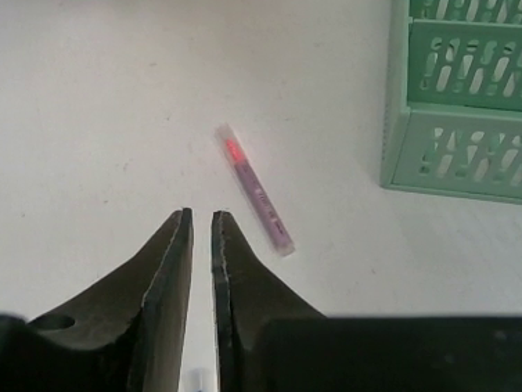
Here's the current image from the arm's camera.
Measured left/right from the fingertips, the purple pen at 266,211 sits 4 cm to the right.
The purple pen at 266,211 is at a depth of 39 cm.
